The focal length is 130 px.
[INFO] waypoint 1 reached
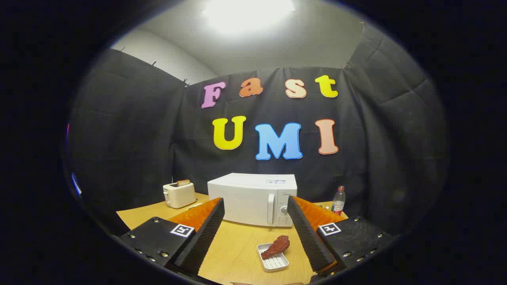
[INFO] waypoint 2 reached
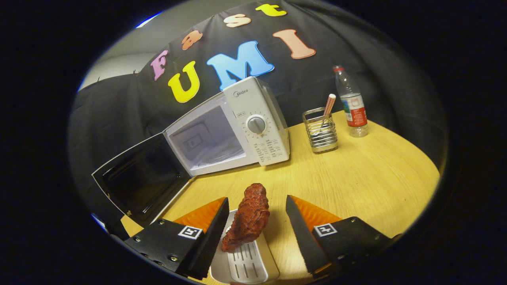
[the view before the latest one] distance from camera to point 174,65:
1.31 meters.
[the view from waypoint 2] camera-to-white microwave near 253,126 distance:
0.28 meters.
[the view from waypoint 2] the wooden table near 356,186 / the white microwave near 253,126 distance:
0.25 meters.
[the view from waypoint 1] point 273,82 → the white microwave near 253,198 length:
1.06 meters.
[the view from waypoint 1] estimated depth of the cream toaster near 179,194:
0.63 meters.
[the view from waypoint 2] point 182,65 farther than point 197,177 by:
0.15 meters.
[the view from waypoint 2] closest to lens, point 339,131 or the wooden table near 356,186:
The wooden table near 356,186.
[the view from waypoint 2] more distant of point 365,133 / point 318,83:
Point 318,83.
